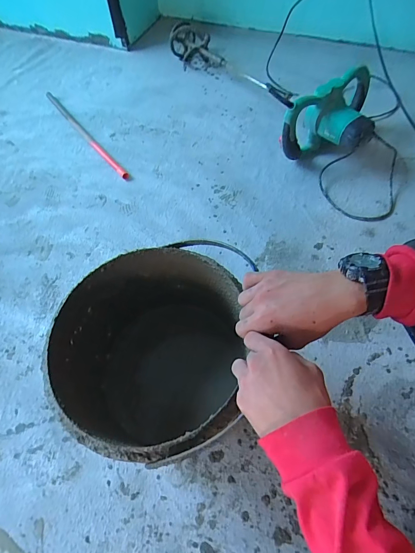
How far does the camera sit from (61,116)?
1260 millimetres

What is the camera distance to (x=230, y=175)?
97.6 centimetres

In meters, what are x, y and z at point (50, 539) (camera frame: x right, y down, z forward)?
(-0.280, 0.469, 0.595)

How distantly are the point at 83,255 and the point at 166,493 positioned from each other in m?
0.599

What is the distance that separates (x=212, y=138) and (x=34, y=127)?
0.690m

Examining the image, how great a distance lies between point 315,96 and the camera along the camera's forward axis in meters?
0.809

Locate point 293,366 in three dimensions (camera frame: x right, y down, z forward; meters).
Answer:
(0.081, 0.085, 0.315)

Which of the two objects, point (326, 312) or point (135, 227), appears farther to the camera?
point (135, 227)

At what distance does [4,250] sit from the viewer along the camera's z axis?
926mm

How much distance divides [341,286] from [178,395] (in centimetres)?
36.0

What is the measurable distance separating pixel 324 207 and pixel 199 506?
729 mm

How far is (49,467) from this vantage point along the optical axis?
0.657m

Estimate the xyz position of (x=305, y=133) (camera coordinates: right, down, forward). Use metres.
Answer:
(0.258, -0.379, 0.881)

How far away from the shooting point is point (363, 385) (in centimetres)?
67.0

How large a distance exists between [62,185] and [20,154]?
25.8 centimetres

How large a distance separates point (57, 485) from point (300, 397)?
0.585 metres

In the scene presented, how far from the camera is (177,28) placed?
1294 millimetres

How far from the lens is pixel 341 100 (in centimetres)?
84.7

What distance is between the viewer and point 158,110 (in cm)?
117.2

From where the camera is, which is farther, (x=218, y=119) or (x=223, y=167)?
(x=218, y=119)

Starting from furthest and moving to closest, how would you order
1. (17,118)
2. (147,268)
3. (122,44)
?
(122,44) → (17,118) → (147,268)

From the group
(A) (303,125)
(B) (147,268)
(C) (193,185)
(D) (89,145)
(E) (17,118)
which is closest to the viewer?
(B) (147,268)

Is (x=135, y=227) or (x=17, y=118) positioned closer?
(x=135, y=227)
